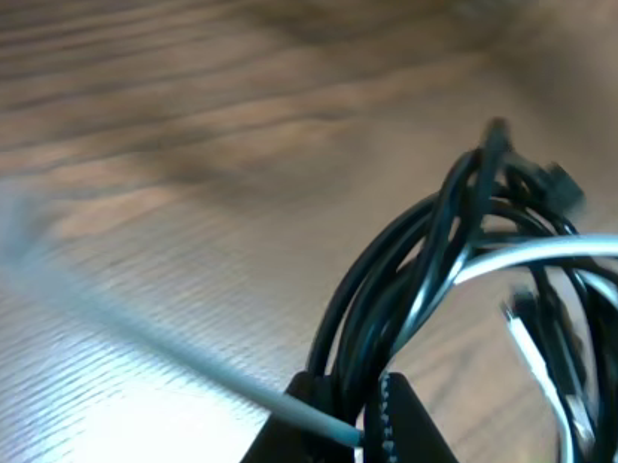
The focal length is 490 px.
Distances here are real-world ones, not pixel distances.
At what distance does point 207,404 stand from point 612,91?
1.367 feet

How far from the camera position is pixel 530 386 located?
37.5 cm

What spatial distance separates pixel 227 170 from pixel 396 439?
209 mm

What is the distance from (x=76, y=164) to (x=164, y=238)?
52 millimetres

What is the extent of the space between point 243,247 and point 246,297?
0.088 ft

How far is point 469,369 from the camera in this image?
345 mm

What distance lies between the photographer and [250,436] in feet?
0.90

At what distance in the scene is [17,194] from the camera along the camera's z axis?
0.22 metres

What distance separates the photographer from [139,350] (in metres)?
0.24

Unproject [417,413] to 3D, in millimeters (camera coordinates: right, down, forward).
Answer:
(17, 29, 75)

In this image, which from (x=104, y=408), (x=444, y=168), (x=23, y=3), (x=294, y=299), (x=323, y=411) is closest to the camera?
(x=323, y=411)

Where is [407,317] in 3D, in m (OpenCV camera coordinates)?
(0.018, 0.015, 0.086)

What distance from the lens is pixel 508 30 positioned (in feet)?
1.14

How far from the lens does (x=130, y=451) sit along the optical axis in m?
0.25

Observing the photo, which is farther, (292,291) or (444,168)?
(444,168)

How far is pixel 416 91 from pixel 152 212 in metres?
0.18

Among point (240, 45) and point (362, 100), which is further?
point (362, 100)

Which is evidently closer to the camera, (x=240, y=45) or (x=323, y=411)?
(x=323, y=411)

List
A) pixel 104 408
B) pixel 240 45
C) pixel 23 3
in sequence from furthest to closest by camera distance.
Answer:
pixel 240 45
pixel 104 408
pixel 23 3

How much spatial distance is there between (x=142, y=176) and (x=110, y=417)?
11.7cm

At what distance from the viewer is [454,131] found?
0.33m

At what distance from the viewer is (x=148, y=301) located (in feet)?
0.81

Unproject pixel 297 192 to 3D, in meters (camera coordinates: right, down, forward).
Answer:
(-0.006, -0.022, 0.278)
